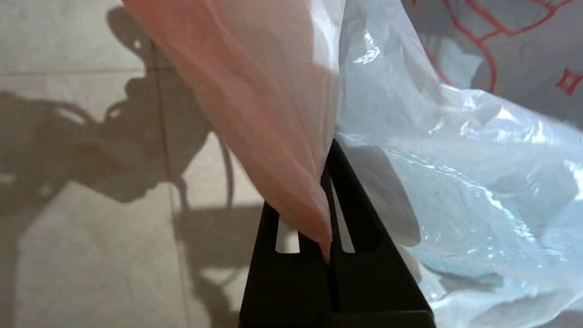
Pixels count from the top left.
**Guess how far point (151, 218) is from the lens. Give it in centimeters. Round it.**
41 centimeters.

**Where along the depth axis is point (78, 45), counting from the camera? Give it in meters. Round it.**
It's about 0.34 meters away.

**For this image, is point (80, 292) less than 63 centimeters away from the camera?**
Yes.

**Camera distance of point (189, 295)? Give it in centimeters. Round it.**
46 centimeters, roughly.

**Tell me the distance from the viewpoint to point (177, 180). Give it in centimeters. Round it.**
Close to 40 centimeters.

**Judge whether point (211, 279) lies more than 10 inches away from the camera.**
Yes.

